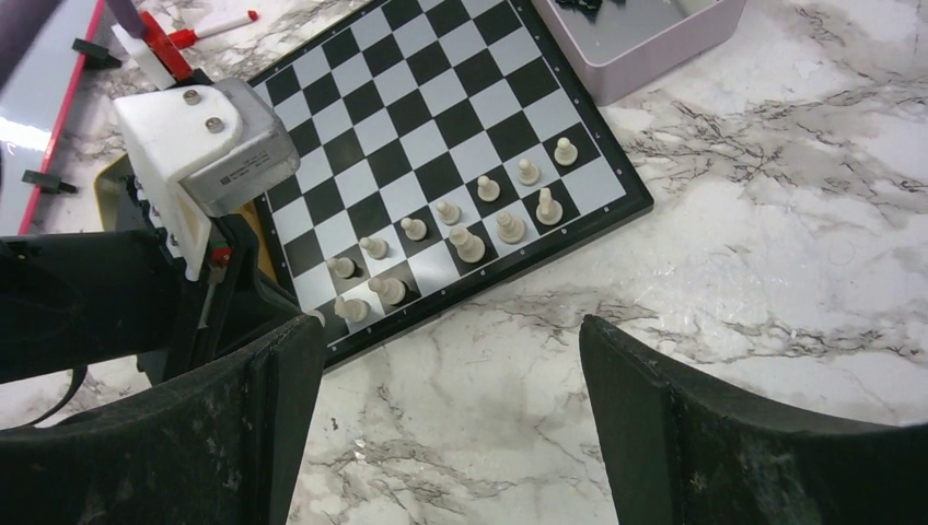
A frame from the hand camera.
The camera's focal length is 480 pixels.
Distance from the fingertips to the tin @ (657, 49): 26.5 centimeters.
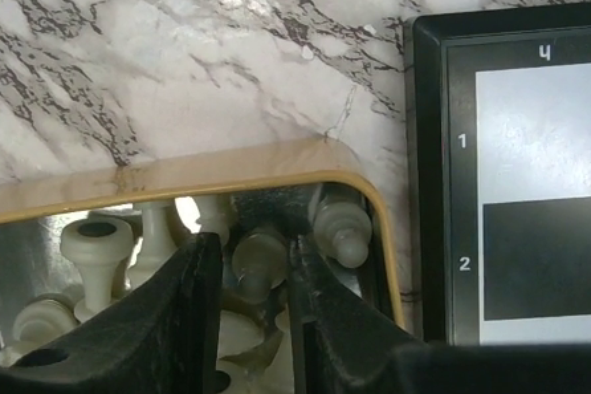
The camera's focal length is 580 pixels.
Distance from the fingertips to the shallow rectangular tin @ (106, 187): 4.2 centimeters.
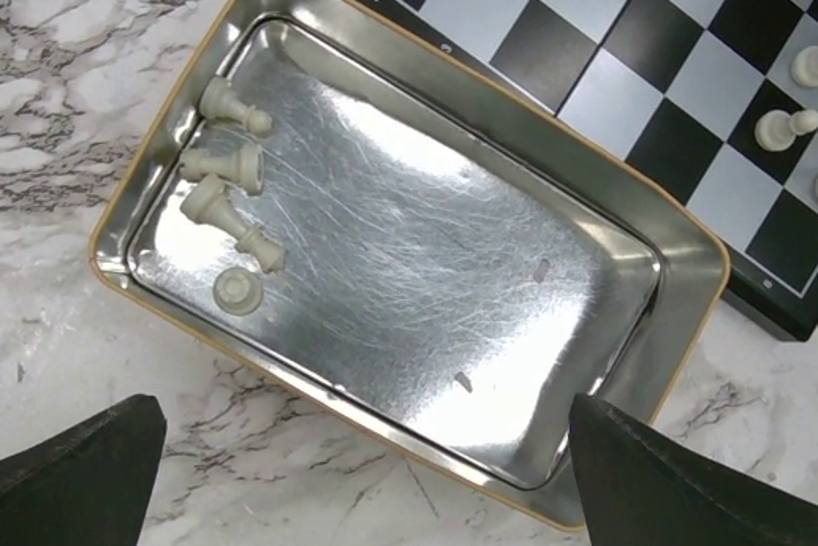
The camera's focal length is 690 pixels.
Distance from the fingertips to the silver tin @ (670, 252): 17.2 centimeters.
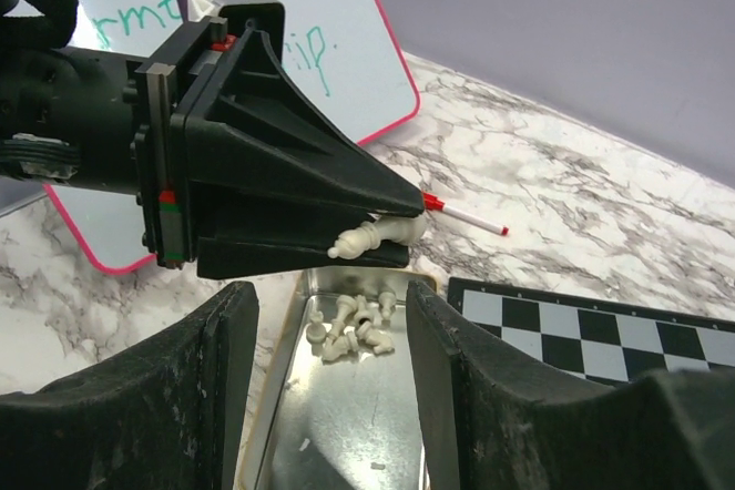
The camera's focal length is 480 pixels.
Distance from the fingertips to the shallow rectangular metal tin @ (345, 439): 24.2 centimeters.
